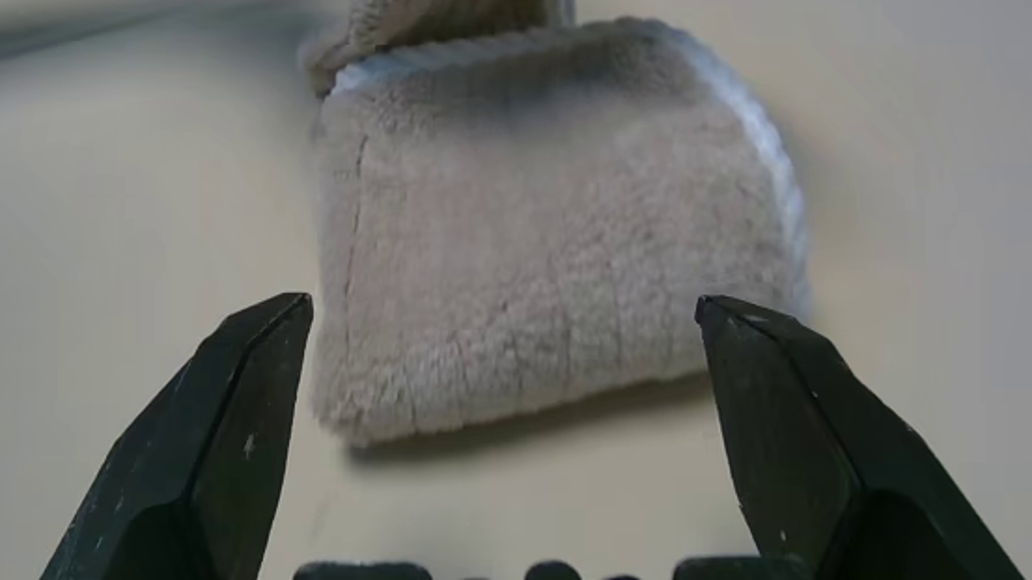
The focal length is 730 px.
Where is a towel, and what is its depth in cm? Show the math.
Position in the image: (536, 196)
Opposite edges: (321, 257), (794, 178)
Apparent size = sqrt((794 - 321)^2 + (257 - 178)^2) = 480 px
Actual size ≈ 12.8 cm
Distance from the camera = focal length * actual size / apparent size = 730 * 12.8 / 480 = 19.5 cm
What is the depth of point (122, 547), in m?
0.070
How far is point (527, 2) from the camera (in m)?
0.250
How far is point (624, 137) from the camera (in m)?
0.207
